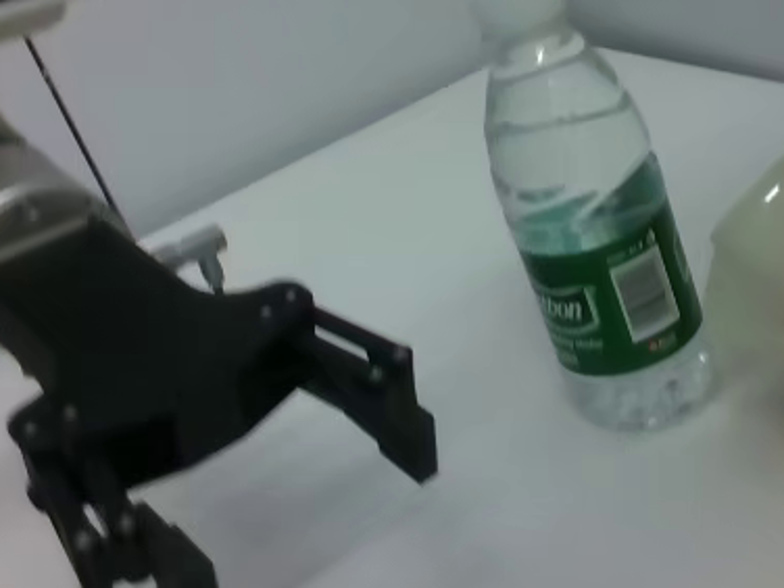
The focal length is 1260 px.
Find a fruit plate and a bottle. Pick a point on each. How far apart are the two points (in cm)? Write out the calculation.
Fruit plate: pixel (776, 297), depth ≈ 47.1 cm
Bottle: pixel (576, 176), depth ≈ 44.2 cm
Difference in the image plane ≈ 8.8 cm
Depth difference = 47.1 − 44.2 = 2.9 cm
Straight-line distance = √(difference in the image plane² + depth difference²) = √(8.8² + 2.9²) = 9.3 cm
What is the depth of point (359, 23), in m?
0.927
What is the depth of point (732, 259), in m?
0.476
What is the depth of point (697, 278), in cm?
57.3
